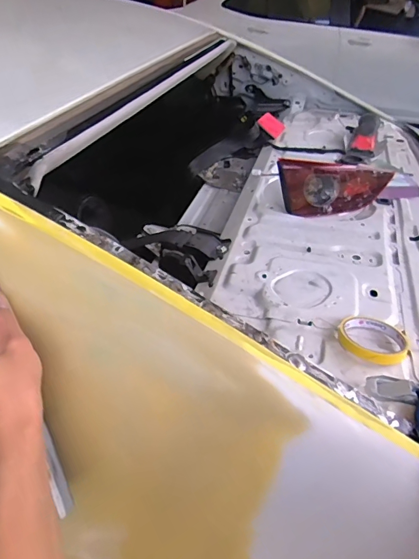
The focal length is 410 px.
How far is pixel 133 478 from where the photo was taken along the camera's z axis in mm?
409

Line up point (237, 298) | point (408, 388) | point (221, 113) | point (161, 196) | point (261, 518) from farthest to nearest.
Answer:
point (161, 196) > point (221, 113) > point (237, 298) > point (408, 388) > point (261, 518)

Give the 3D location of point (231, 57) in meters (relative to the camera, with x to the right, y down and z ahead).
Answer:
(0.067, -0.687, 1.268)

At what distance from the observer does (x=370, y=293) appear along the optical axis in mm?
634

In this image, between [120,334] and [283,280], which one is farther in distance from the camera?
[283,280]

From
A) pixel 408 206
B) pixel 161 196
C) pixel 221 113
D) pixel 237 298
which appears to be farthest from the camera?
pixel 161 196

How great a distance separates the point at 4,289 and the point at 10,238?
0.163ft

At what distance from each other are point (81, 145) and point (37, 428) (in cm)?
35.2

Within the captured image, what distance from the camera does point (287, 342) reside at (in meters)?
0.548

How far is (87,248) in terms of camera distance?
15.95 inches

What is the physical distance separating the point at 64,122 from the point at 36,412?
1.243ft

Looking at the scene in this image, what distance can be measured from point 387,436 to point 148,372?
0.242 metres

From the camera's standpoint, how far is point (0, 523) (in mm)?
287

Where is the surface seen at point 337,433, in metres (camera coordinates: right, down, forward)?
(0.124, 0.150, 0.399)

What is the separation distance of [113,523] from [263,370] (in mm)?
212

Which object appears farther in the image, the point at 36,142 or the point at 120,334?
the point at 36,142

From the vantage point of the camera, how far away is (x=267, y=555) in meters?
0.390

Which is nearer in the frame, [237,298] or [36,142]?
[36,142]

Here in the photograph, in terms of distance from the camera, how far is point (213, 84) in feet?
4.501

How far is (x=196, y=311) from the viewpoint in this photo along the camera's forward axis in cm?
40.3

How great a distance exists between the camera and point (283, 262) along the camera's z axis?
2.249ft

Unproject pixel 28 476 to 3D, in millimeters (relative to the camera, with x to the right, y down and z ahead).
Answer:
(-135, 146, 306)

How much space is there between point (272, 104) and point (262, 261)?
34.00 inches
